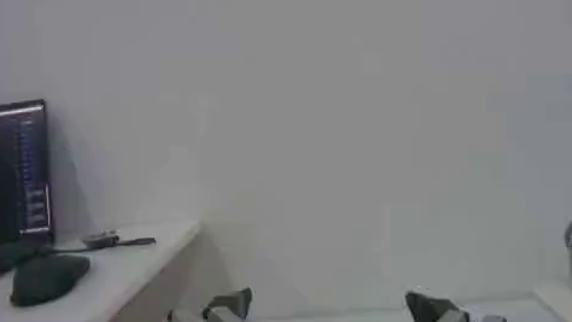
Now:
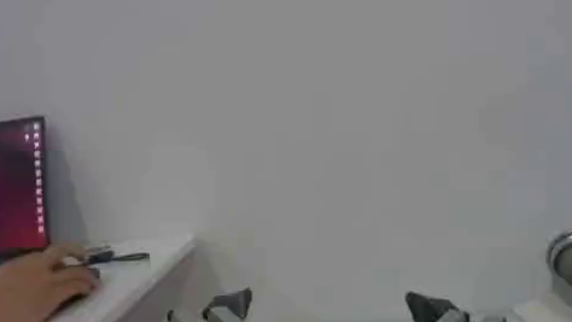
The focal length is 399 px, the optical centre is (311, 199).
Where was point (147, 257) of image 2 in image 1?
[153, 242]
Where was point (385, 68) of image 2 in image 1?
[394, 47]
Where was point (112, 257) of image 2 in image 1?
[117, 242]
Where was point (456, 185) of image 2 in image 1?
[466, 168]
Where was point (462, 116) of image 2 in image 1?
[473, 97]
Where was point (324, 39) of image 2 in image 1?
[331, 17]
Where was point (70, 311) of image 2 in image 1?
[75, 295]
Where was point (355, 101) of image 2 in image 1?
[363, 82]
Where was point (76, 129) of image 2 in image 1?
[78, 112]
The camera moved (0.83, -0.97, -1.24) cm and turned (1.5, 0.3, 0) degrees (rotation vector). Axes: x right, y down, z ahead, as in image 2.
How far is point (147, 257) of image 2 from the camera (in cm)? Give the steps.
Match in image 1: (153, 242)
Lens distortion: small
Without the rotation = (153, 242) rotated by (-1.5, -0.3, 0) degrees = (150, 253)
Disparity in y = 253 - 257 = -4 px, too small to triangulate
Estimated depth ≈ 62.7 cm
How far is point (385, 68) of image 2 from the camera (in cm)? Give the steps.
Match in image 1: (394, 47)
Lens distortion: small
Without the rotation = (394, 47) rotated by (-1.5, -0.3, 0) degrees = (391, 59)
Disparity in y = 59 - 68 = -9 px, too small to triangulate
Estimated depth ≈ 64.1 cm
